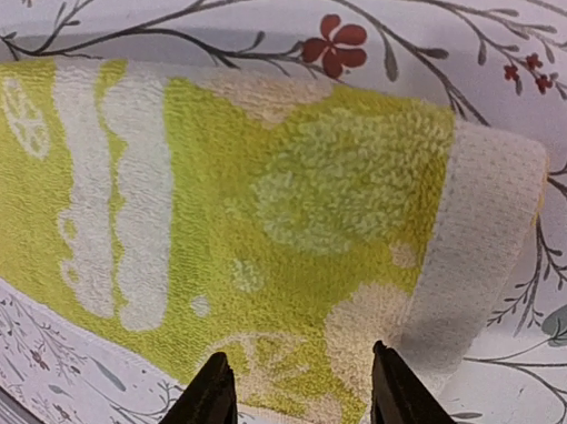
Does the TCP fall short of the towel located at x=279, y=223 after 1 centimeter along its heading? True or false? true
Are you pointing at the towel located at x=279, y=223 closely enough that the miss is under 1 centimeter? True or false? false
